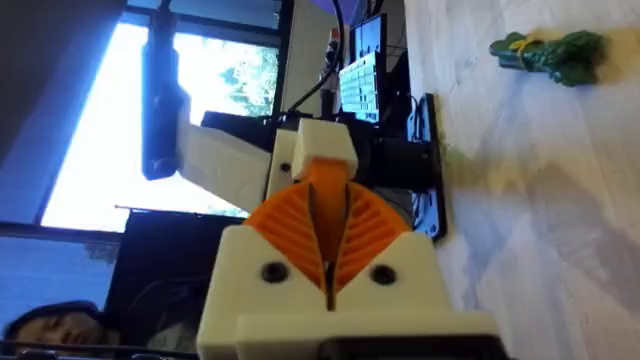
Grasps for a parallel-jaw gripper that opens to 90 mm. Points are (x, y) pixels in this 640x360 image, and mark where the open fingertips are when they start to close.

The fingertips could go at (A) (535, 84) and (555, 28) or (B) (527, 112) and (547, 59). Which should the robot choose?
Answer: A

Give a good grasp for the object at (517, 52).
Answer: [[532, 87], [554, 23]]

